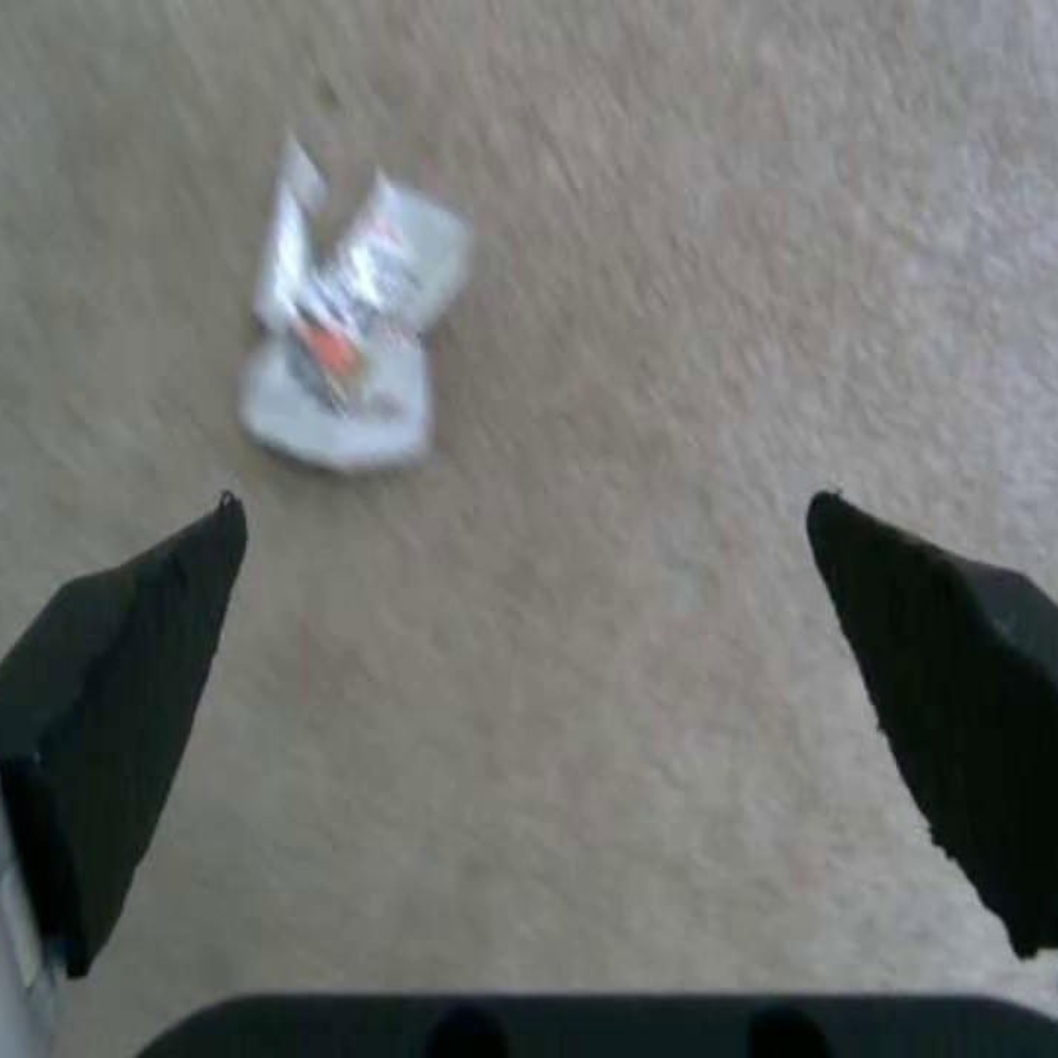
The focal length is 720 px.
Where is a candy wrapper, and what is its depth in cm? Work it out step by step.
Location: (338, 398)
Opposite edges: (256, 294), (427, 329)
Size in the image = √((427 − 256)² + (329 − 294)²) = 175 px
Physical size ≈ 6.5 cm
Depth = focal length × physical size ÷ size in the image = 720 × 6.5 ÷ 175 = 26.7 cm
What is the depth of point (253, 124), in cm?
27.7
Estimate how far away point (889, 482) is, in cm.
29.8
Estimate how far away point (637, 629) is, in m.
0.274
